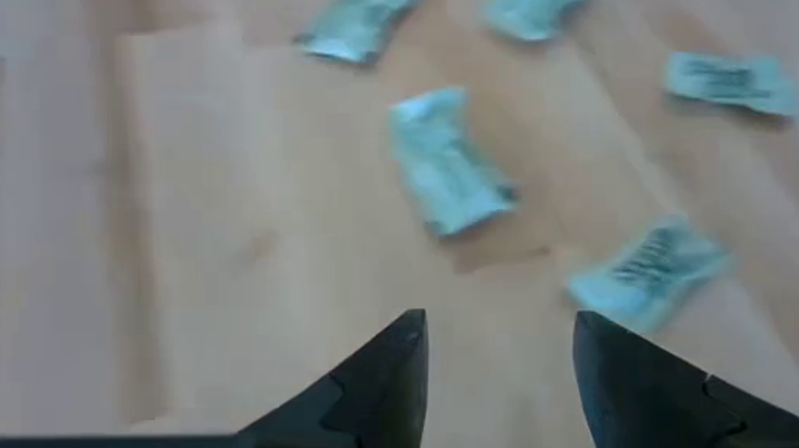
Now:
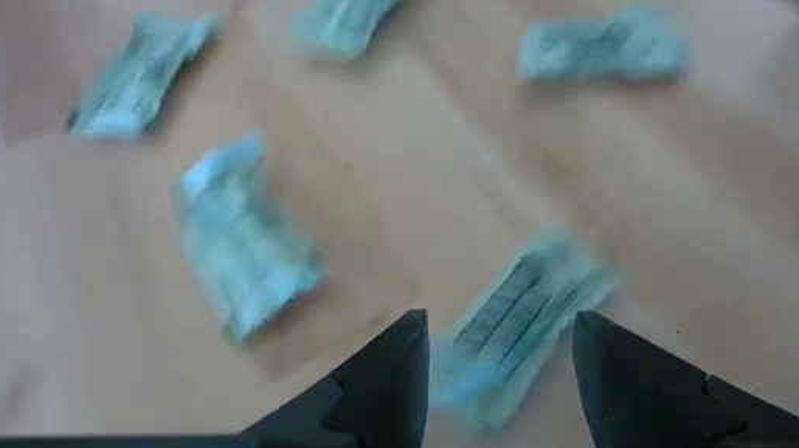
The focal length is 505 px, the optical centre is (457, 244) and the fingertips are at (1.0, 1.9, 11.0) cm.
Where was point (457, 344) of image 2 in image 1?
[609, 276]
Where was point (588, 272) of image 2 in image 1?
[706, 250]
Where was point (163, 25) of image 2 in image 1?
out of view
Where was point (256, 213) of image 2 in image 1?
[461, 150]
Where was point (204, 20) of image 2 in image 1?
out of view
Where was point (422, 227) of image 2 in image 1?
[580, 189]
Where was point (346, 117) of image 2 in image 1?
[522, 90]
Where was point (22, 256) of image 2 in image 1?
[265, 140]
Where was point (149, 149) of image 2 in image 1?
[364, 77]
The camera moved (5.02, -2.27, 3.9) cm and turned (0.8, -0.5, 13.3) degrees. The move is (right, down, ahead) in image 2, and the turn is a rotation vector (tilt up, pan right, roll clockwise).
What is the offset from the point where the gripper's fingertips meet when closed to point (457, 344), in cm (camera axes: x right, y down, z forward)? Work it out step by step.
Same point in image 1: (609, 276)
Lens distortion: small
Corrected for the turn = (609, 276) rotated by (-0.8, 0.5, -13.3) degrees = (618, 247)
Disparity in x = 618 - 457 = 161 px
Pixels from centre = 618 - 457 = 161 px
Depth = (focal length · move right - pixels from centre · move ahead) / disparity = (505 · 5.02 - 161 · 3.9) / 161 = (2535.1 - 627.9) / 161 = 1907.2 / 161 = 11.8 cm
Right of the camera = (x - centre x) · depth / focal length = (457 - 457) · 11.8 / 505 = 0.0 cm
Down from the camera = (y - centre y) · depth / focal length = (344 - 244) · 11.8 / 505 = 2.3 cm
From the fingertips = (right, down, depth) - fingertips = (0.0, 2.3, 11.8) - (1.0, 1.9, 11.0) = (-1.0, 0.4, 0.8) cm
Between the fingers? maybe
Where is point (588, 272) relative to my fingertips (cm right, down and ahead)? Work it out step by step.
Same point in image 1: (706, 250)
Lens distortion: small
Corrected for the turn = (706, 250) rotated by (-0.8, 0.5, -13.3) degrees = (707, 199)
Disparity in x = 707 - 588 = 119 px
Pixels from centre = 707 - 457 = 250 px
Depth = (focal length · move right - pixels from centre · move ahead) / disparity = (505 · 5.02 - 250 · 3.9) / 119 = (2535.1 - 975) / 119 = 1560.1 / 119 = 13.1 cm
Right of the camera = (x - centre x) · depth / focal length = (588 - 457) · 13.1 / 505 = 3.4 cm
Down from the camera = (y - centre y) · depth / focal length = (272 - 244) · 13.1 / 505 = 0.7 cm
From the fingertips = (right, down, depth) - fingertips = (3.4, 0.7, 13.1) - (1.0, 1.9, 11.0) = (2.4, -1.2, 2.1) cm
Between the fingers? no
